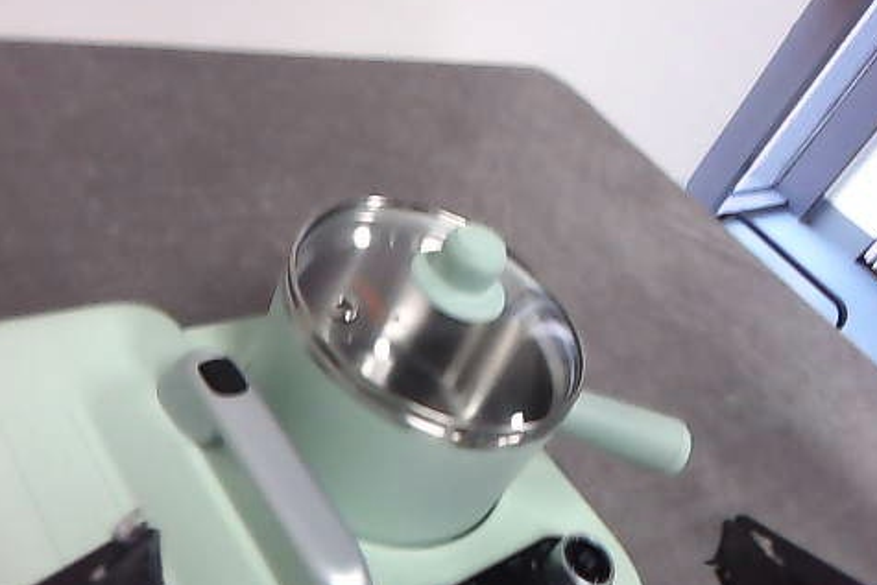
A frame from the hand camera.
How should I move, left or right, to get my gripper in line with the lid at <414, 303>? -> Going by the photo, left.
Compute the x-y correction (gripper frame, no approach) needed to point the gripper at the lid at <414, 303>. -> Move 14 millimetres to the left and 47 millimetres down.
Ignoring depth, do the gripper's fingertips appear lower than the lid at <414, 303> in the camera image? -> Yes.
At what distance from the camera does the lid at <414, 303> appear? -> Roughly 390 millimetres.
